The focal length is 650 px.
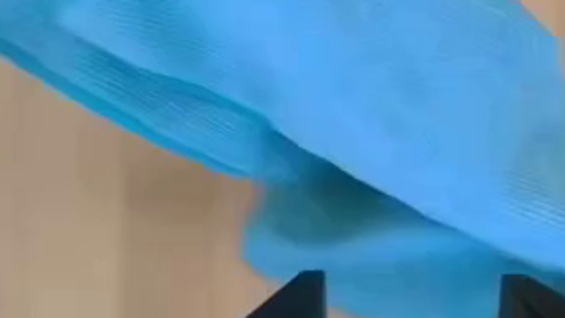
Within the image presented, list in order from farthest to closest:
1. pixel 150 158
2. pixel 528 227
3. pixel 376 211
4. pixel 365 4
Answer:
pixel 150 158 > pixel 376 211 > pixel 528 227 > pixel 365 4

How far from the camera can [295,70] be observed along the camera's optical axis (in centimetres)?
19.4

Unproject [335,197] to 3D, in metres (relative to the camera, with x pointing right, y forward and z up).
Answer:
(0.025, 0.302, -0.018)

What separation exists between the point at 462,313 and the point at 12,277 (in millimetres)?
212

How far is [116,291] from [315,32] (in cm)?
17.9

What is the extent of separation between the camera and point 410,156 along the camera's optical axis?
205mm

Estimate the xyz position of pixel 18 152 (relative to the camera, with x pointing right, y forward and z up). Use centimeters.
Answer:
(-12.8, 33.6, 0.3)

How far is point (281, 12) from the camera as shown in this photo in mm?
186

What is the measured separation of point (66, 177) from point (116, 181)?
0.024 m

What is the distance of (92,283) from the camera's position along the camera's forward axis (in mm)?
312

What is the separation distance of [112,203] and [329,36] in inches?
6.88

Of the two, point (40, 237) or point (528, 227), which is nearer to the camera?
point (528, 227)

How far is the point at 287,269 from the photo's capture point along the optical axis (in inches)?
12.03

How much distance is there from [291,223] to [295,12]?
0.138 meters

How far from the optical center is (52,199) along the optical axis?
32.7cm

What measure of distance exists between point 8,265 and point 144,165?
77mm

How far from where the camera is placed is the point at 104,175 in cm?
33.0

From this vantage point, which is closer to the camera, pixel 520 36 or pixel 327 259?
pixel 520 36

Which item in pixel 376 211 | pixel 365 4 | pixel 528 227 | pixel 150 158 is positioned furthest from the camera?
pixel 150 158

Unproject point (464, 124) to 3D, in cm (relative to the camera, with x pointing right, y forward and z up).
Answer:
(5.9, 20.3, 1.1)

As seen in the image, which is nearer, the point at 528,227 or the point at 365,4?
the point at 365,4

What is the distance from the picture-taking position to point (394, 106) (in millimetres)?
199

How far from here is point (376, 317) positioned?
0.298 metres
